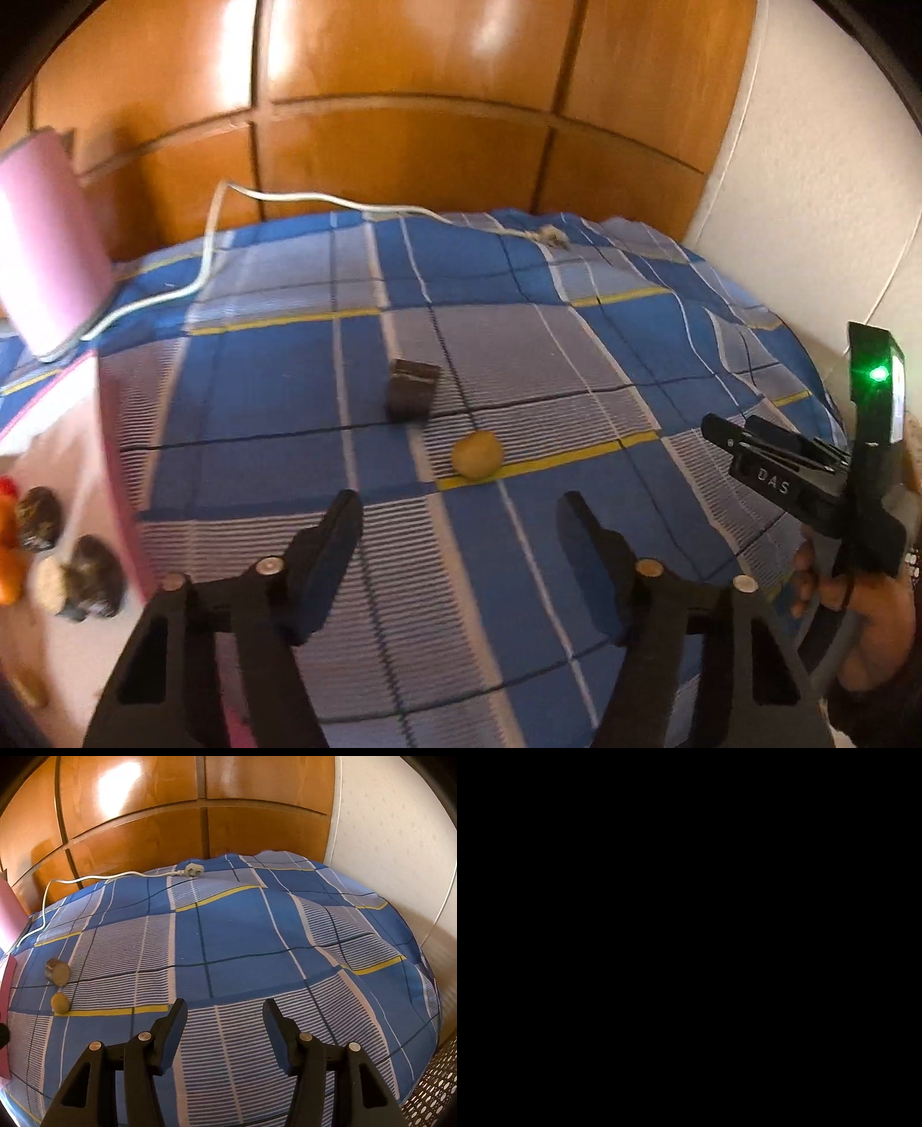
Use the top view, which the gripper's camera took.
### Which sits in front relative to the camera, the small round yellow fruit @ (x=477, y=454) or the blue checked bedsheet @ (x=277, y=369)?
The small round yellow fruit

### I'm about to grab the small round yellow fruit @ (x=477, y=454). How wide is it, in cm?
2.9 cm

